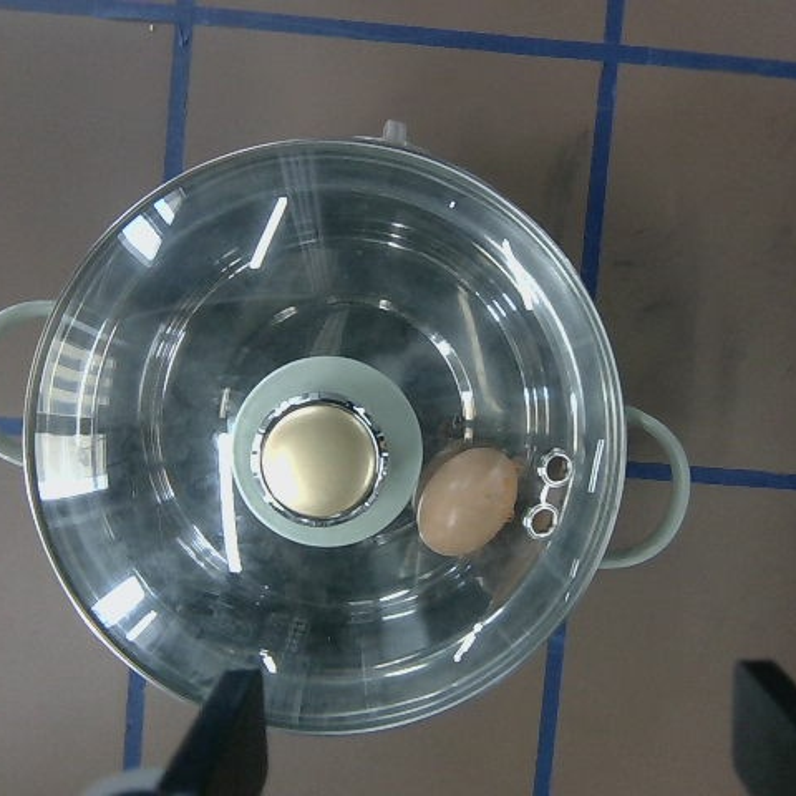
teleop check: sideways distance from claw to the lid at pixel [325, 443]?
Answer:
Left: 48 millimeters.
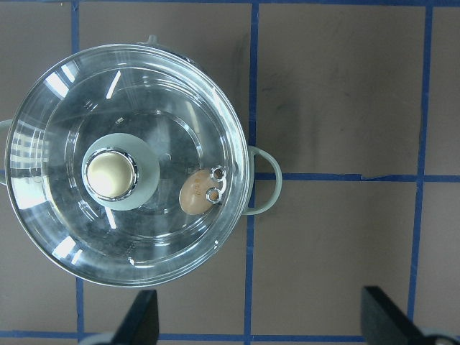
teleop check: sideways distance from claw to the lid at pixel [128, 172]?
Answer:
Left: 96 millimeters.
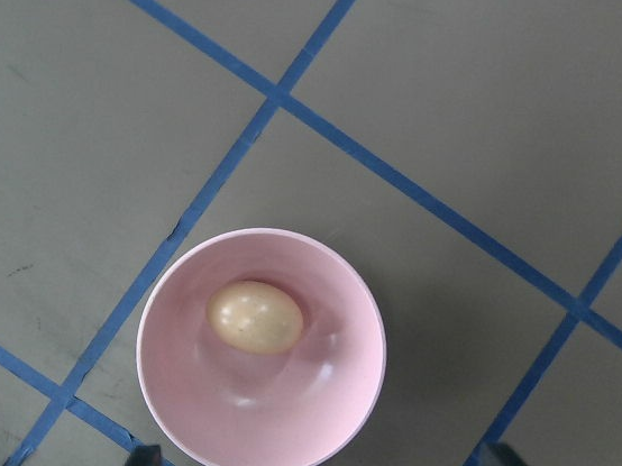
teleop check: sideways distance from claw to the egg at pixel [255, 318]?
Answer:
Left: 25 millimeters.
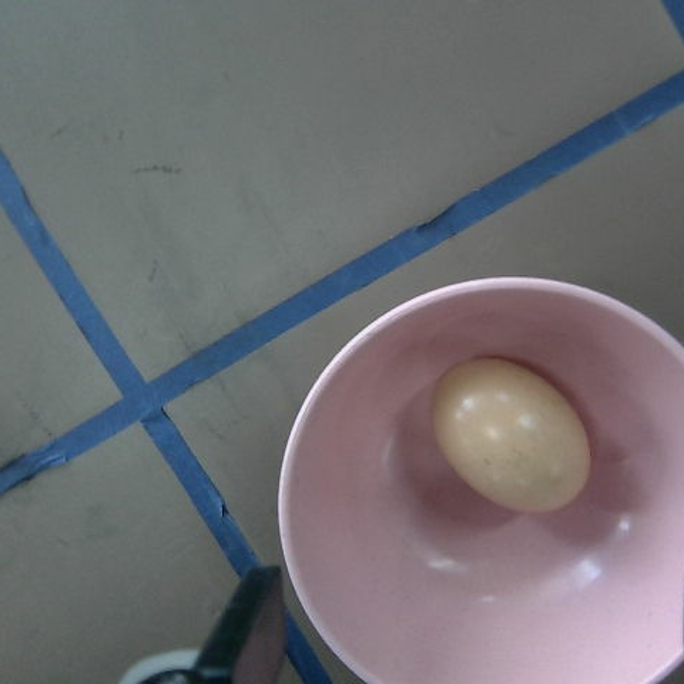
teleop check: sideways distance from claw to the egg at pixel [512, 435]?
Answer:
Right: 15 millimeters.
